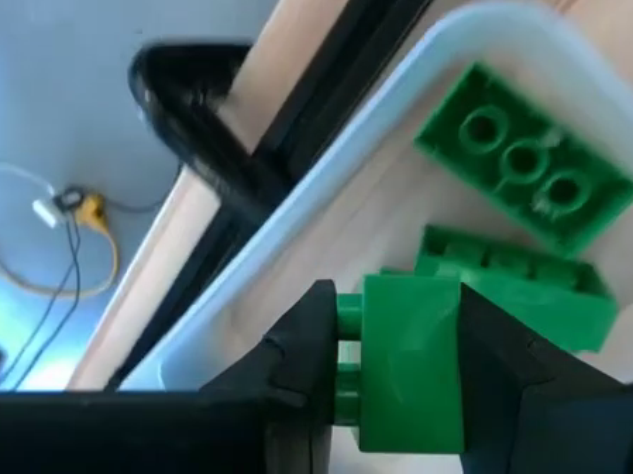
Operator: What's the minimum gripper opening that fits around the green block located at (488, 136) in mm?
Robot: 30 millimeters.
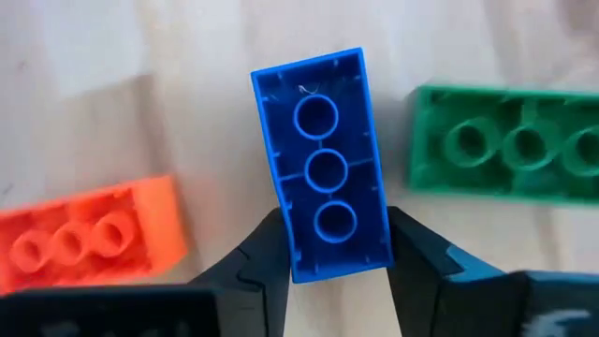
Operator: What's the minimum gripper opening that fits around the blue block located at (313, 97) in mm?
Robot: 30 millimeters.
